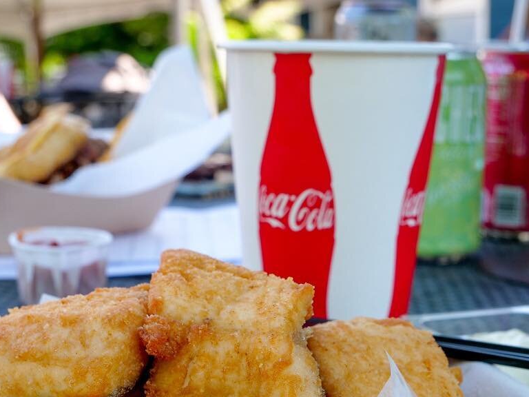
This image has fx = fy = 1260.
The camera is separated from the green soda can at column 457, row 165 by 27.5 in.
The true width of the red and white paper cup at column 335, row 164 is 3.3 in.
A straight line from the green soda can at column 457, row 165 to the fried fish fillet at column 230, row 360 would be 12.8 in long.
